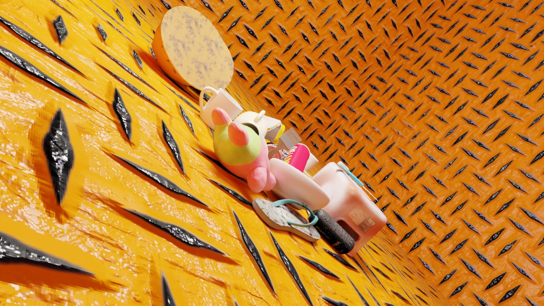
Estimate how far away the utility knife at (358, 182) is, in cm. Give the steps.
Edge pixels: (338, 162), (377, 200)
Actual size across the view ≈ 16.4 cm
Apparent size = √((377 − 338)² + (200 − 162)²) = 54 px
Focal length ≈ 390 px
Distance from the camera = focal length × actual size / apparent size = 390 × 16.4 / 54 = 118.4 cm
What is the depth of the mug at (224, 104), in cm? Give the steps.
Edge pixels: (203, 87), (234, 118)
Actual size across the view ≈ 11.2 cm
Apparent size = √((234 − 203)² + (118 − 87)²) = 44 px
Distance from the camera = focal length × actual size / apparent size = 390 × 11.2 / 44 = 99.3 cm
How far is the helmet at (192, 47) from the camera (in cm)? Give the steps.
Edge pixels: (192, 8), (192, 86)
Actual size across the view ≈ 22.3 cm
Apparent size = 86 − 8 = 78 px
Distance from the camera = focal length × actual size / apparent size = 390 × 22.3 / 78 = 111.5 cm
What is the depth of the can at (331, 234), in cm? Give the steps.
Edge pixels: (313, 211), (352, 248)
Actual size across the view ≈ 14.1 cm
Apparent size = √((352 − 313)² + (248 − 211)²) = 54 px
Distance from the camera = focal length × actual size / apparent size = 390 × 14.1 / 54 = 101.8 cm
